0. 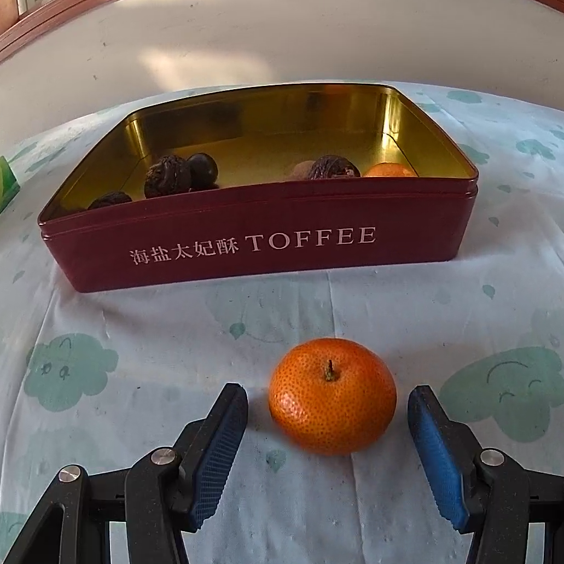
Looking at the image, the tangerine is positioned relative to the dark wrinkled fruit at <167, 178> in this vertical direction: down.
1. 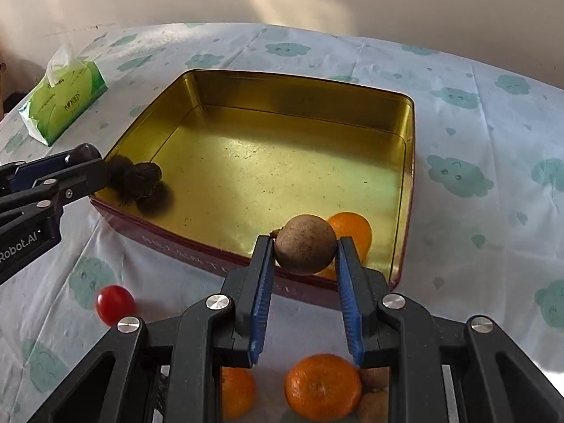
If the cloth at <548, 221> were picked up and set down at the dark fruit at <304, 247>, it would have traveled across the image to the left.
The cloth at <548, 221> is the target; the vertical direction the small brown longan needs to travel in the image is up.
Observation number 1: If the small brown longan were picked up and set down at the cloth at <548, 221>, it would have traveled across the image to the right.
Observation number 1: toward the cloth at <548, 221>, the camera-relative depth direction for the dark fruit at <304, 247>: farther
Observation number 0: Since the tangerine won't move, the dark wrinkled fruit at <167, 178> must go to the right in the image to meet it.
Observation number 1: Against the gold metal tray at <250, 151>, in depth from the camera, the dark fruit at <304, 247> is closer.
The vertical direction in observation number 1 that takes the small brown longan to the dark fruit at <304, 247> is up.
